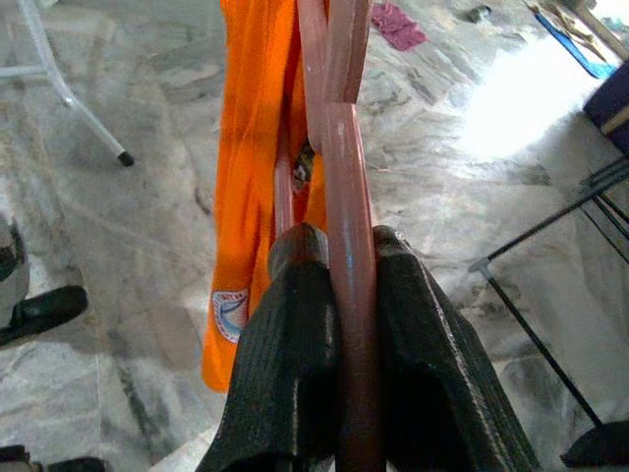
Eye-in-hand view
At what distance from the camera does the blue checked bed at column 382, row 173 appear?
The camera can't see the blue checked bed from here.
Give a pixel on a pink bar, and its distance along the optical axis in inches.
column 346, row 197, 2.9 inches
